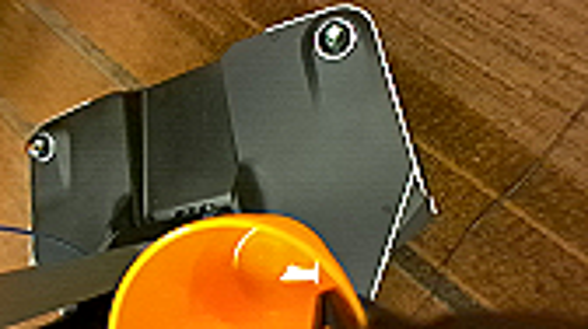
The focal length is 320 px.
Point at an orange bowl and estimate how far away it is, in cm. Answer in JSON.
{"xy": [232, 274], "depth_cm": 16.0}
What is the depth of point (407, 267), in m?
0.627
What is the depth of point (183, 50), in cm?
81.1
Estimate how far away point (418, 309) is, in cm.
62.2
